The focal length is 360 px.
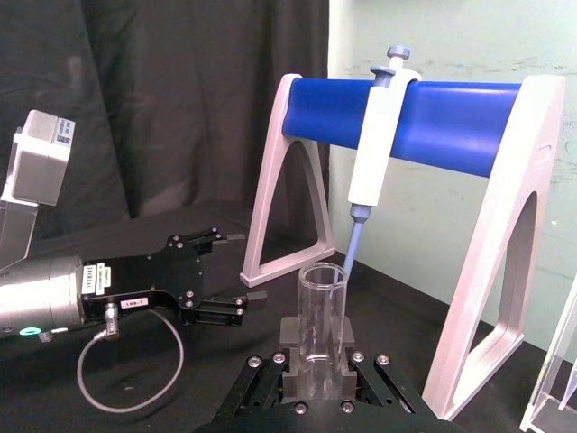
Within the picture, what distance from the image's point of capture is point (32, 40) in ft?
1.70

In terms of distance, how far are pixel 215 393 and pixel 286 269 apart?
0.735 feet

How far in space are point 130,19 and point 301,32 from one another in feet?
1.11

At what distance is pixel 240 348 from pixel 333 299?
0.29 metres

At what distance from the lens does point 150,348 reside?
38.1cm

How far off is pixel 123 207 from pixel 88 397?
0.48 metres

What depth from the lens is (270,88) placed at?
0.77 metres

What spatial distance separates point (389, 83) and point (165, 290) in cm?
25.5

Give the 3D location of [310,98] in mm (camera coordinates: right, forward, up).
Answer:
(26, 407, 136)

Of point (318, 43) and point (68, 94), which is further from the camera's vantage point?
point (318, 43)

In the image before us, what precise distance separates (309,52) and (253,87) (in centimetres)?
14.9

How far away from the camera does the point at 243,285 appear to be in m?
0.49

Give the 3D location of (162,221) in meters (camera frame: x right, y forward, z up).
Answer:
(-0.248, 0.702, -0.009)

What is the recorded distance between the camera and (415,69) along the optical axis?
700mm

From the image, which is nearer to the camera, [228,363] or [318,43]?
[228,363]

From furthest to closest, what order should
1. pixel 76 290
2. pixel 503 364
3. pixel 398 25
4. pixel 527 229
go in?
1. pixel 398 25
2. pixel 503 364
3. pixel 527 229
4. pixel 76 290

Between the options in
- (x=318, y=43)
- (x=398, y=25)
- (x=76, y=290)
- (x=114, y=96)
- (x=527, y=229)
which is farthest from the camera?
(x=318, y=43)

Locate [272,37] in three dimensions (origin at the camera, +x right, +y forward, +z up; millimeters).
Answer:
(-32, 735, 374)

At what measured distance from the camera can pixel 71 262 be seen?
0.936ft

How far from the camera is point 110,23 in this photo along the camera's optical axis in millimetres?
590

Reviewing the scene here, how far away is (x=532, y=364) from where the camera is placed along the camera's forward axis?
364mm

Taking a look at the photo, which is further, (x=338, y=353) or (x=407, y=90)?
(x=407, y=90)

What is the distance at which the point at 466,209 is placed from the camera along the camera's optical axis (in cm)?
70.0
